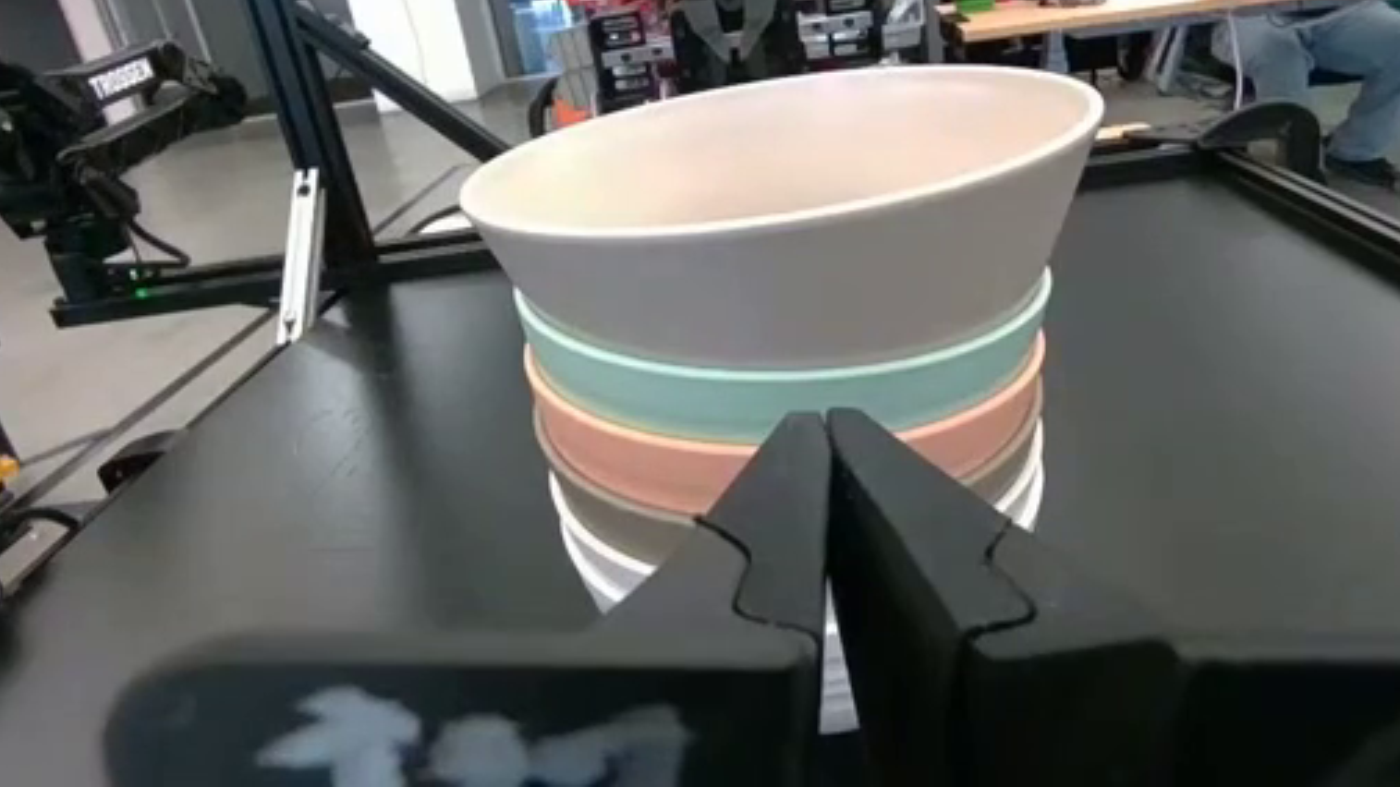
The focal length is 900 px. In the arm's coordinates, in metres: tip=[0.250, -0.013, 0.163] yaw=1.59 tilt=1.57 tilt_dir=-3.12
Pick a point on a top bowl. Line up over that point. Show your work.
Top bowl: pixel (799, 220)
Going straight down, the gripper lands: below the image
Error right in the image: about 0.003 m
Error up in the image: about 0.076 m
Image right, in the arm's axes = (cos(yaw), sin(yaw)) = (cos(1.59), sin(1.59)) = (-0.019, 1.000)
Image up, in the arm's axes = (-sin(yaw), cos(yaw)) = (-1.000, -0.019)
Move = error right * image right + error up * image up = 0.003 * (-0.019, 1.000) + 0.076 * (-1.000, -0.019) = (-0.076, 0.002) m
Target = tip + move = (0.250, -0.013) + (-0.076, 0.002) = (0.174, -0.011) m
Distance to move = sqrt((-0.076)^2 + 0.002^2) = 0.076 m
Lined up before moving (within 0.02 m)? 0.076 >= 0.02, so no
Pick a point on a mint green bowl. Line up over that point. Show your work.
Mint green bowl: pixel (702, 403)
Going straight down, the gripper lands: below the image
Error right in the image: about -0.023 m
Error up in the image: about 0.087 m
Image right, in the arm's axes = (cos(yaw), sin(yaw)) = (cos(1.59), sin(1.59)) = (-0.019, 1.000)
Image up, in the arm's axes = (-sin(yaw), cos(yaw)) = (-1.000, -0.019)
Move = error right * image right + error up * image up = -0.023 * (-0.019, 1.000) + 0.087 * (-1.000, -0.019) = (-0.087, -0.025) m
Target = tip + move = (0.250, -0.013) + (-0.087, -0.025) = (0.163, -0.038) m
Distance to move = sqrt((-0.087)^2 + (-0.025)^2) = 0.091 m
Lined up before moving (within 0.02 m)? 0.091 >= 0.02, so no
